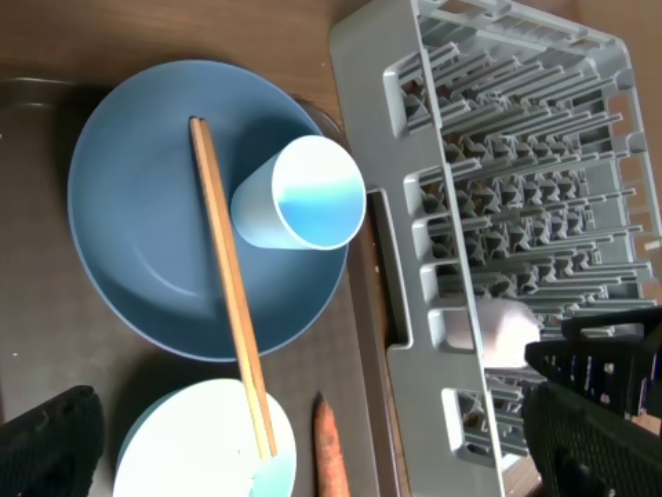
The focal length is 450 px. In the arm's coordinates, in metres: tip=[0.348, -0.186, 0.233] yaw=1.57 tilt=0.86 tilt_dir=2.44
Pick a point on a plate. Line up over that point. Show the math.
Plate: at (189, 453)
Going straight down, the gripper lands at: (83, 348)
Error right in the picture ~ 0.069 m
Error up in the picture ~ -0.071 m
Picture right, in the arm's axes = (cos(yaw), sin(yaw)) = (cos(1.57), sin(1.57)) = (0.001, 1.000)
Picture up, in the arm's axes = (-sin(yaw), cos(yaw)) = (-1.000, 0.001)
Move = error right * picture right + error up * picture up = 0.069 * (0.001, 1.000) + (-0.071) * (-1.000, 0.001) = (0.071, 0.069) m
New position = tip + move = (0.348, -0.186) + (0.071, 0.069) = (0.419, -0.117) m
Distance to move = sqrt(0.071**2 + 0.069**2) = 0.099 m
Lined up to begin with (within 0.02 m)? 0.099 >= 0.02, so no
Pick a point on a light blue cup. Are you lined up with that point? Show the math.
Light blue cup: at (299, 199)
Going straight down, the gripper lands at: (83, 348)
Error right in the picture ~ 0.135 m
Error up in the picture ~ 0.112 m
Picture right, in the arm's axes = (cos(yaw), sin(yaw)) = (cos(1.57), sin(1.57)) = (0.001, 1.000)
Picture up, in the arm's axes = (-sin(yaw), cos(yaw)) = (-1.000, 0.001)
Move = error right * picture right + error up * picture up = 0.135 * (0.001, 1.000) + 0.112 * (-1.000, 0.001) = (-0.112, 0.135) m
New position = tip + move = (0.348, -0.186) + (-0.112, 0.135) = (0.236, -0.051) m
Distance to move = sqrt((-0.112)**2 + 0.135**2) = 0.175 m
Lined up (within 0.02 m)? 0.175 >= 0.02, so no
